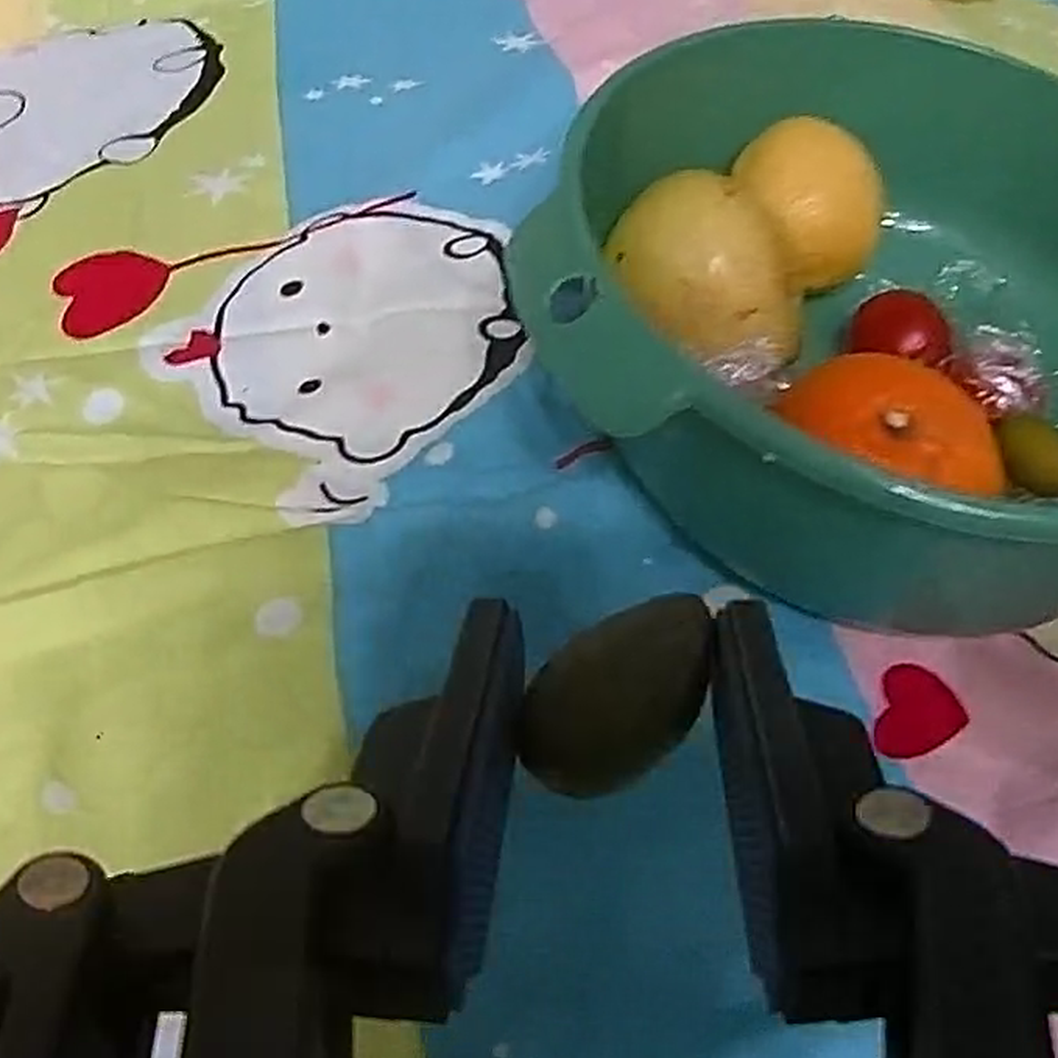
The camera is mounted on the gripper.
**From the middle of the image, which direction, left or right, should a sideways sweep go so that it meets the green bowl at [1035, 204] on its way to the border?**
right

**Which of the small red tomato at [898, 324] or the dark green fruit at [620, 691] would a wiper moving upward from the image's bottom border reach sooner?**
the dark green fruit

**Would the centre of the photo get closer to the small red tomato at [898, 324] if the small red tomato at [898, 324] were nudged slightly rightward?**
no

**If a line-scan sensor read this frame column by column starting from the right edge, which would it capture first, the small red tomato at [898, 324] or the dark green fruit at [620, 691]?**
the small red tomato

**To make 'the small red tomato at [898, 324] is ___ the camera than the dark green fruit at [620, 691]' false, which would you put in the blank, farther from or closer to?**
closer to

